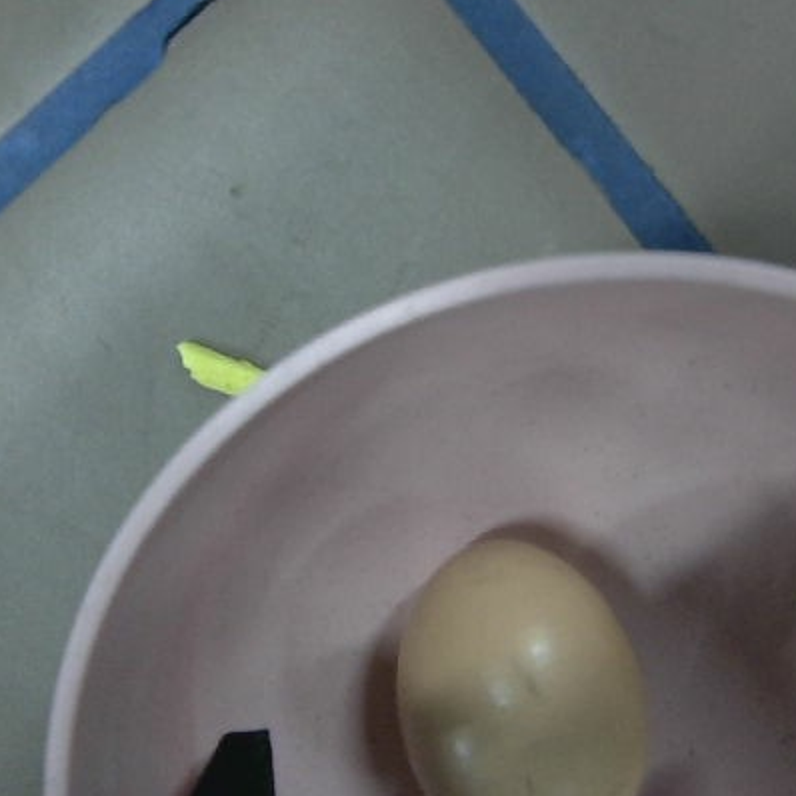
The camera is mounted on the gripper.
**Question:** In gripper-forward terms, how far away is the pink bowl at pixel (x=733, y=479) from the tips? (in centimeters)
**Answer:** The pink bowl at pixel (x=733, y=479): 1.4 cm.

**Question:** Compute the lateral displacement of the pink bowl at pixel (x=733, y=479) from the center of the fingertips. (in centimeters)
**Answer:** About 3.4 cm right.

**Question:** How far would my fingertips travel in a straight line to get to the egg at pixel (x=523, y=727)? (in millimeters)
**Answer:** Around 13 mm, I'd say.

